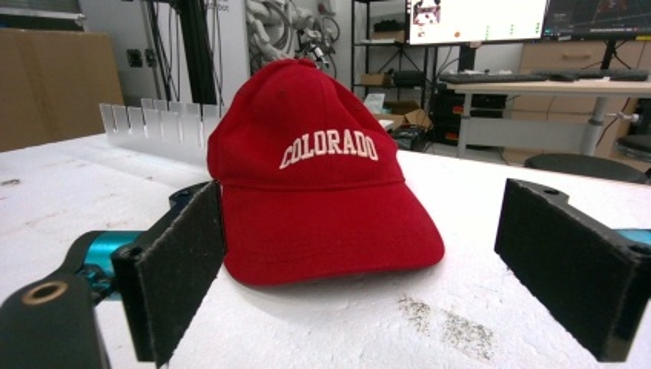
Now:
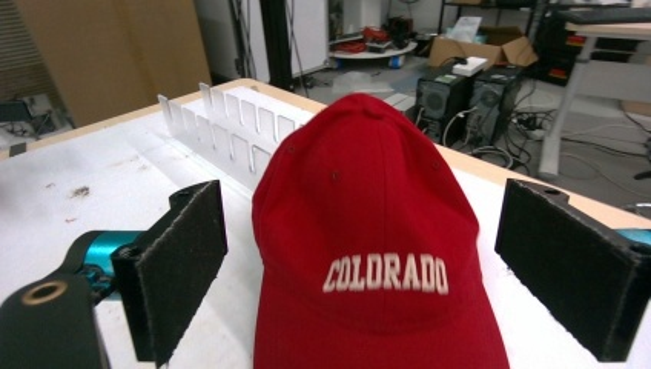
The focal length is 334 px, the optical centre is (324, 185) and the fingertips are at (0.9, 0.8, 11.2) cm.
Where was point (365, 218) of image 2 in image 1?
[309, 111]
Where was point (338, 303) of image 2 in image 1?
[293, 173]
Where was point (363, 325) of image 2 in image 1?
[315, 185]
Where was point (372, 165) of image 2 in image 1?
[310, 82]
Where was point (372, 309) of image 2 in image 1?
[322, 171]
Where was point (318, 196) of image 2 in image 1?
[269, 111]
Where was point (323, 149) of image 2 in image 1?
[269, 84]
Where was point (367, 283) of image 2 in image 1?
[316, 151]
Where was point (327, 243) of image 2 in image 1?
[280, 139]
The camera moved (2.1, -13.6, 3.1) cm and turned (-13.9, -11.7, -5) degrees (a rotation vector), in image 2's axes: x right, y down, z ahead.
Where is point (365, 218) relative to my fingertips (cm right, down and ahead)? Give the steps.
Match in image 1: (309, 111)
Lens distortion: small
Without the rotation = (309, 111) rotated by (13.9, 11.7, 5) degrees = (391, 19)
Shift in y = 19 − 218 = -199 px
Pixels from centre = 19 − 185 = -166 px
Depth = (focal length × move down − pixels from centre × move ahead) ÷ shift = (334 × (-13.6) − (-166) × 3.1) ÷ (-199) = (-4542.4 − (-514.6)) ÷ (-199) = -4027.8 ÷ (-199) = 20.2 cm
Right of the camera = (x − centre x) × depth ÷ focal length = (365 − 324) × 20.2 ÷ 334 = 2.5 cm
Down from the camera = (y − centre y) × depth ÷ focal length = (218 − 185) × 20.2 ÷ 334 = 2.0 cm
From the fingertips = (right, down, depth) − fingertips = (2.5, 2.0, 20.2) − (0.9, 0.8, 11.2) = (1.6, 1.2, 9.0) cm
If I closed now, would that point be between the fingertips? no
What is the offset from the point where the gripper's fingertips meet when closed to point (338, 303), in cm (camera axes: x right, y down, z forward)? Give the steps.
Match in image 1: (293, 173)
Lens distortion: small
Without the rotation = (293, 173) rotated by (13.9, 11.7, 5) degrees = (367, 89)
Shift in y = 89 − 303 = -214 px
Pixels from centre = 89 − 185 = -96 px
Depth = (focal length × move down − pixels from centre × move ahead) ÷ shift = (334 × (-13.6) − (-96) × 3.1) ÷ (-214) = (-4542.4 − (-297.6)) ÷ (-214) = -4244.8 ÷ (-214) = 19.8 cm
Right of the camera = (x − centre x) × depth ÷ focal length = (338 − 324) × 19.8 ÷ 334 = 0.8 cm
Down from the camera = (y − centre y) × depth ÷ focal length = (303 − 185) × 19.8 ÷ 334 = 7.0 cm
From the fingertips = (right, down, depth) − fingertips = (0.8, 7.0, 19.8) − (0.9, 0.8, 11.2) = (-0.1, 6.2, 8.6) cm
If I closed now, would that point be between the fingertips? no
